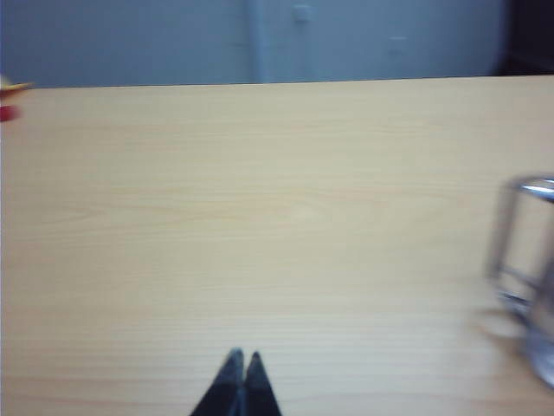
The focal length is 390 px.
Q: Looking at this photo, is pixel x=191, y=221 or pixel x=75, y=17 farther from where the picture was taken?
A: pixel x=75, y=17
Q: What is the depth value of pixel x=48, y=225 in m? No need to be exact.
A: 0.36
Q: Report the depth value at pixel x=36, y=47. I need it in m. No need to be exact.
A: 1.72
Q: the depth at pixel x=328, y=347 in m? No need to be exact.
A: 0.25
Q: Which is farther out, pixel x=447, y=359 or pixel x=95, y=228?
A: pixel x=95, y=228
